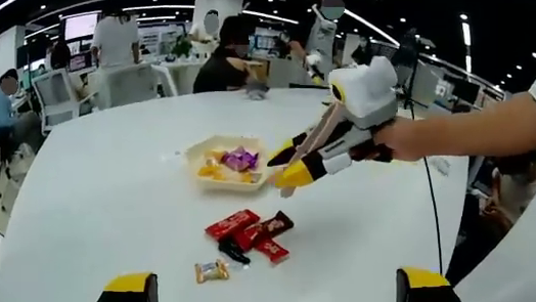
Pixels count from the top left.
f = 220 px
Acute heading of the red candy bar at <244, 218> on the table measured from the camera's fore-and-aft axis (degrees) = 45
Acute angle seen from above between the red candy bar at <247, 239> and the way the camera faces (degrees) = 51
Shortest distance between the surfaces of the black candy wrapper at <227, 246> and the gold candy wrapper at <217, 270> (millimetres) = 17
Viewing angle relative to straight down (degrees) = 63
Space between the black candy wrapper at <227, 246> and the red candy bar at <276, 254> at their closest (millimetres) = 23
